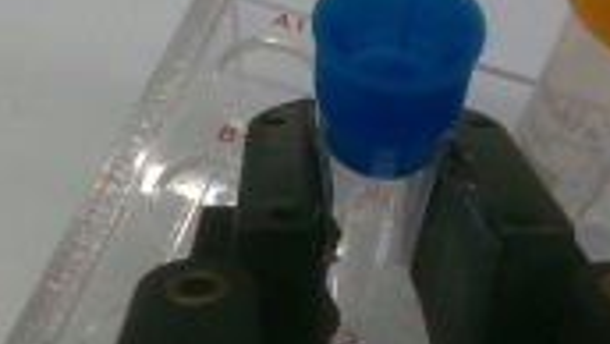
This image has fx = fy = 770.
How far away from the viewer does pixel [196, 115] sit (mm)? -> Around 122 mm
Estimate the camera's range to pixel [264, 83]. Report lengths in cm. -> Around 12.6 cm
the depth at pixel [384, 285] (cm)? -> Around 9.3 cm
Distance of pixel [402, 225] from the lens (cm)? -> Around 9.0 cm
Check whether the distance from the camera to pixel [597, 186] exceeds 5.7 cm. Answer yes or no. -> Yes
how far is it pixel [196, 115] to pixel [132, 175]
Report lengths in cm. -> Around 1.4 cm
